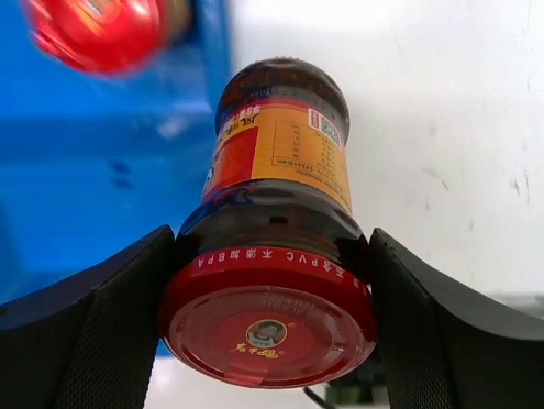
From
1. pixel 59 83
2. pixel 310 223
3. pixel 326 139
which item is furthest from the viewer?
pixel 59 83

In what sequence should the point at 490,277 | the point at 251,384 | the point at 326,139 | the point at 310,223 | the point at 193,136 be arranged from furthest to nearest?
the point at 490,277 → the point at 193,136 → the point at 326,139 → the point at 251,384 → the point at 310,223

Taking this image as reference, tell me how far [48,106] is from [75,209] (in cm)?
9.7

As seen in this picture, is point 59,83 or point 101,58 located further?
point 59,83

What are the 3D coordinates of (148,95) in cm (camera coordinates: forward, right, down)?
(35.9, -10.2, -9.1)

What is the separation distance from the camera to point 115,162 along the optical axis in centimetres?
27.1

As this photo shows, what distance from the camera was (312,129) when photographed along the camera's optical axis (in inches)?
6.69

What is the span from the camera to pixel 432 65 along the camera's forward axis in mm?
350

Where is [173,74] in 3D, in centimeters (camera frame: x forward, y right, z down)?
(35.2, -8.1, -10.7)

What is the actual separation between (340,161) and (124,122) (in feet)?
0.770

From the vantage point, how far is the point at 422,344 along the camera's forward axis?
0.090 metres

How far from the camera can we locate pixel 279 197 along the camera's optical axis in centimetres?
12.8

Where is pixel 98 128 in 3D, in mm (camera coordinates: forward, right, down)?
(340, -136, -60)

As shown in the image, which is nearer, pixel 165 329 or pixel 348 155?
pixel 165 329

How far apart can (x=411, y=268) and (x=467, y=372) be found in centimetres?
4.0

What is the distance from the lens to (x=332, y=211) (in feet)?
0.428

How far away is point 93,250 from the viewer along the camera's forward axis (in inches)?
16.75

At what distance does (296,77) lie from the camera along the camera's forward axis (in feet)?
0.641

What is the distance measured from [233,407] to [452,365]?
49.5cm

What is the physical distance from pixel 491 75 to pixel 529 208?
14.1cm

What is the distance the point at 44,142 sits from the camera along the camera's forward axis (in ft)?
1.022
